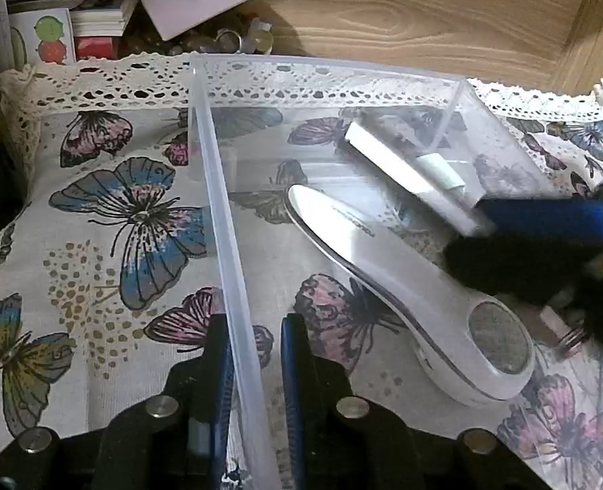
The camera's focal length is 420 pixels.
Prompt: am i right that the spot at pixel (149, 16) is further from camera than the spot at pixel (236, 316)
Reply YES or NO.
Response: YES

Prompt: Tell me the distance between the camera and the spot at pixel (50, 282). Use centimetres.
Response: 17.2 centimeters

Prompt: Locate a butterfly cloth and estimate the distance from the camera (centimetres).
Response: (99, 219), 19.9 centimeters

